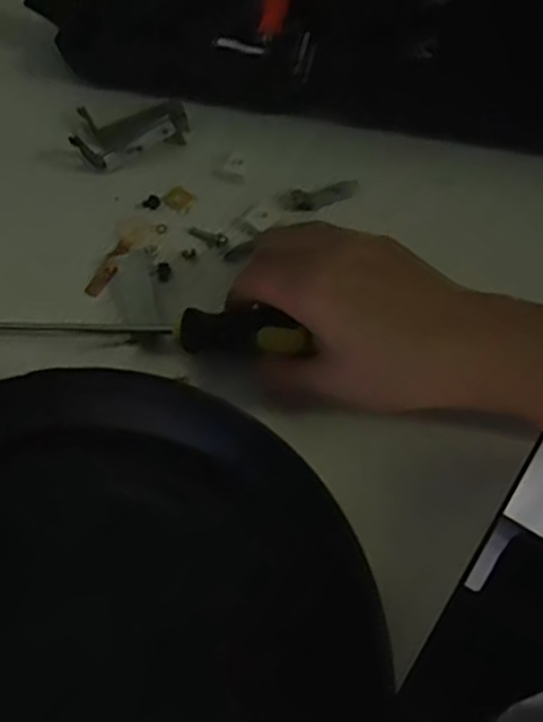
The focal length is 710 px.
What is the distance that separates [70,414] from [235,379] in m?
0.080

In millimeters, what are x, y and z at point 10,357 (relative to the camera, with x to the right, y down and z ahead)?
(-140, -2, 381)

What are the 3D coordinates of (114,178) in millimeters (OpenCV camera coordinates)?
(-92, -107, 416)

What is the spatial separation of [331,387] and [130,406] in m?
0.094

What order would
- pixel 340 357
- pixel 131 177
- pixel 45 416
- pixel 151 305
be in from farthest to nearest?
1. pixel 131 177
2. pixel 151 305
3. pixel 45 416
4. pixel 340 357

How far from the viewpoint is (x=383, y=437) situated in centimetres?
35.9

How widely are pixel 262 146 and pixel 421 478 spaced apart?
211 millimetres

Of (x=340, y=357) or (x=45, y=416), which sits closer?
(x=340, y=357)

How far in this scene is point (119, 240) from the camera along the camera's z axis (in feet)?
1.307

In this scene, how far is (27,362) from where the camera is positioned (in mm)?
380

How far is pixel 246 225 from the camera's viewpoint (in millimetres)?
399

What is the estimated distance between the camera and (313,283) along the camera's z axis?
11.78 inches

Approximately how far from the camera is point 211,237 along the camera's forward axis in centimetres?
39.7

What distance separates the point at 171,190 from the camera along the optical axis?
41.3cm

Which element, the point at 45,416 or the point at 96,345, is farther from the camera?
the point at 96,345

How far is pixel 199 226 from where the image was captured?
0.403 meters

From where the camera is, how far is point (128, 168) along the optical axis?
416 millimetres

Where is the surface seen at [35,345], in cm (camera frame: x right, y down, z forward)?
(-12.6, -0.8, 38.0)

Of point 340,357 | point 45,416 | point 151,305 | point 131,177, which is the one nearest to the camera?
point 340,357

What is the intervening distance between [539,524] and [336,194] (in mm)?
699

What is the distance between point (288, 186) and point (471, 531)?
0.215m

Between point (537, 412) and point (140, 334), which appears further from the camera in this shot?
point (140, 334)

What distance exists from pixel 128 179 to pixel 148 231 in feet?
0.124
